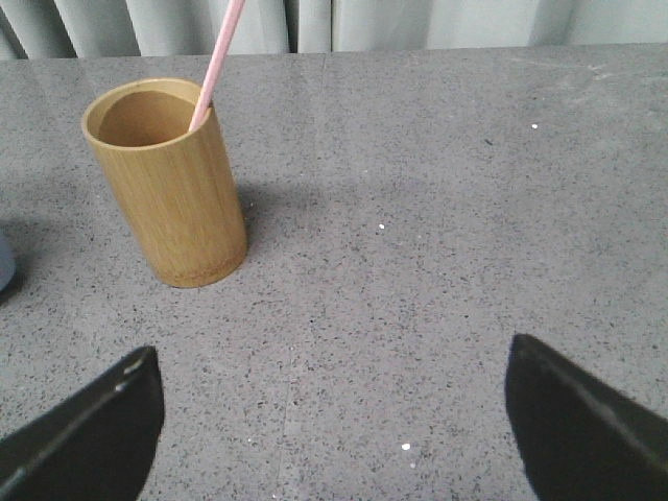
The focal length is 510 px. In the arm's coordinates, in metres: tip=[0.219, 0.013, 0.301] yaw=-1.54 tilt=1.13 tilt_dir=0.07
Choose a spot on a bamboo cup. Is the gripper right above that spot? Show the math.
Bamboo cup: pixel (172, 184)
Where the gripper would land: below the picture
Gap right in the picture ≈ -0.106 m
Gap up in the picture ≈ 0.182 m
Picture right, in the arm's axes = (cos(yaw), sin(yaw)) = (cos(-1.54), sin(-1.54)) = (0.031, -1.000)
Picture up, in the arm's axes = (-sin(yaw), cos(yaw)) = (1.000, 0.031)
Move = gap right × picture right + gap up × picture up = -0.106 × (0.031, -1.000) + 0.182 × (1.000, 0.031) = (0.179, 0.112) m
Target = tip + move = (0.219, 0.013) + (0.179, 0.112) = (0.398, 0.125) m
Distance to move = √(0.179² + 0.112²) = 0.211 m
Lined up (within 0.02 m)? 0.211 ≥ 0.02, so no
